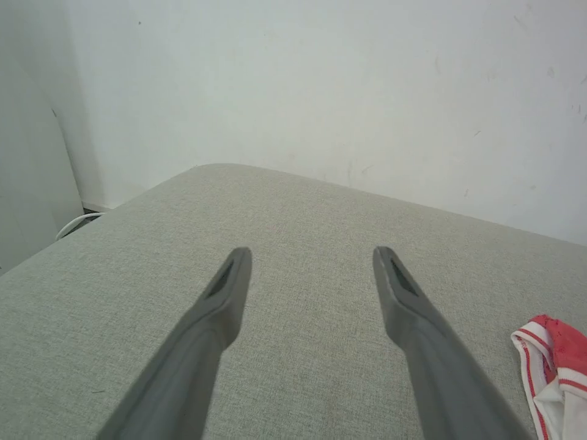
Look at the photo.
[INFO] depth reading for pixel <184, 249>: 34 cm
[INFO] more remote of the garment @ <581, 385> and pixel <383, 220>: pixel <383, 220>
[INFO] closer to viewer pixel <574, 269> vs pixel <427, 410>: pixel <427, 410>
